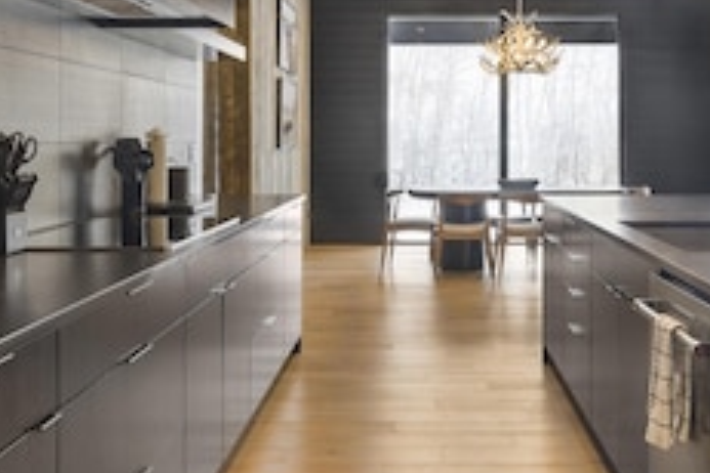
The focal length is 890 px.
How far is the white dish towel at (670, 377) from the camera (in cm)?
201.0
